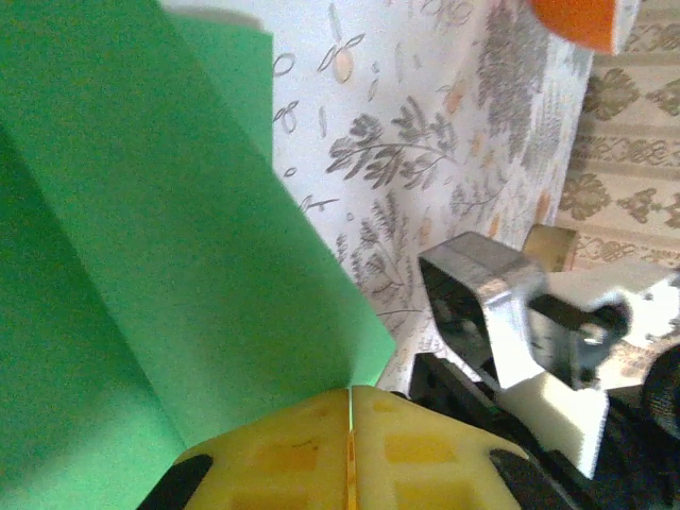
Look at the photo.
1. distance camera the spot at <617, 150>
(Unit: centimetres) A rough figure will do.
56
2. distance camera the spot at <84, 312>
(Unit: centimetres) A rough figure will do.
8
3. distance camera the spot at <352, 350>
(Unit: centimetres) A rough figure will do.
9
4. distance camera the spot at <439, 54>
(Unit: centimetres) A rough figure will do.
17
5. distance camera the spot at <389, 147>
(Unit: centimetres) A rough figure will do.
16
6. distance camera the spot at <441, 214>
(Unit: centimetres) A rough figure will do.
22
